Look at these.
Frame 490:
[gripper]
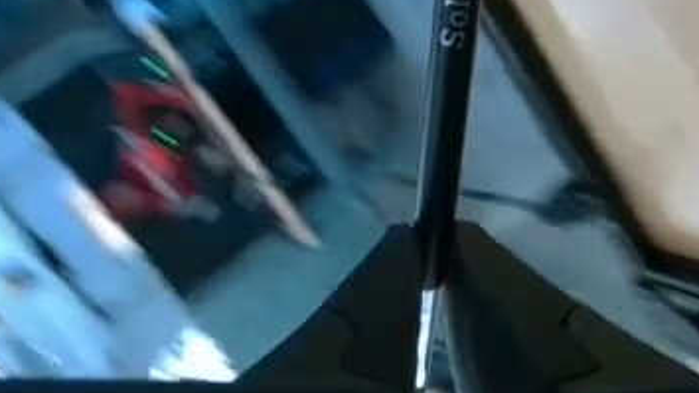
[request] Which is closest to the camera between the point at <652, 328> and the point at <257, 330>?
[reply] The point at <652, 328>
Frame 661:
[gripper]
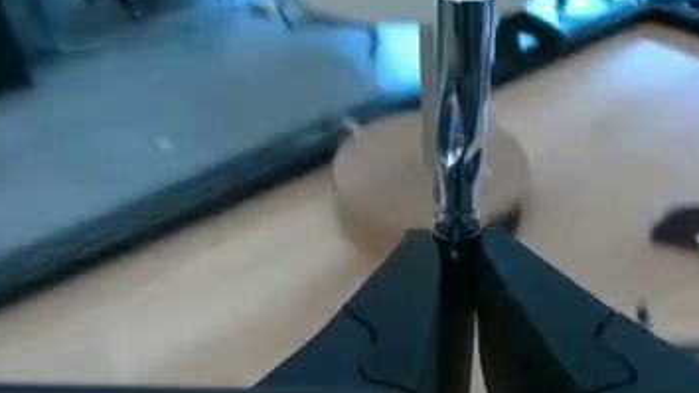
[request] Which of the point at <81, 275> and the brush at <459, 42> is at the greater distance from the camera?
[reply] The point at <81, 275>
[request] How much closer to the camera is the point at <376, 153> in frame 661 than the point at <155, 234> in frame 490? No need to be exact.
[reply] 8 feet
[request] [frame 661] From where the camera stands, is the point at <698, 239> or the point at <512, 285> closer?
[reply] The point at <512, 285>
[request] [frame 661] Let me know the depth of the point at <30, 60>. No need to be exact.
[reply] Roughly 10 feet
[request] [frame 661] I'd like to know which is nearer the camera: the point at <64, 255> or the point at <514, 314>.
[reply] The point at <514, 314>
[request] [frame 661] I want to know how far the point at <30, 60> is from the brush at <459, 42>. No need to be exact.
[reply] Roughly 11 feet
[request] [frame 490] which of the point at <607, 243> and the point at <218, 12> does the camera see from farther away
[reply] The point at <218, 12>
